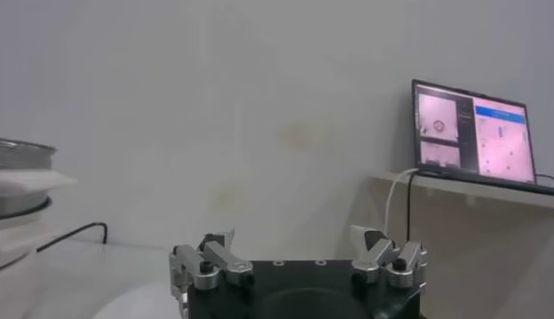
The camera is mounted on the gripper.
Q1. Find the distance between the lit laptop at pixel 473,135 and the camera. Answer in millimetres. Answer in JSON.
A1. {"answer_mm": 752}

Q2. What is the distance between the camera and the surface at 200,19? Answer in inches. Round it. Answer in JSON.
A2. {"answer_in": 27}

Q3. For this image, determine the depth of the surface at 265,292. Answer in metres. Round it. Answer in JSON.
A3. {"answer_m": 0.14}

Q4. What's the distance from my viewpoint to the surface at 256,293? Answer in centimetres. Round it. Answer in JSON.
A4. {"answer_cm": 14}

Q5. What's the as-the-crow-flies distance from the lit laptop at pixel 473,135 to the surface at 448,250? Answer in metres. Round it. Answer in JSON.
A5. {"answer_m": 0.30}

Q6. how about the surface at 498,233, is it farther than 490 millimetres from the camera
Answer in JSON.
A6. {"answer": true}

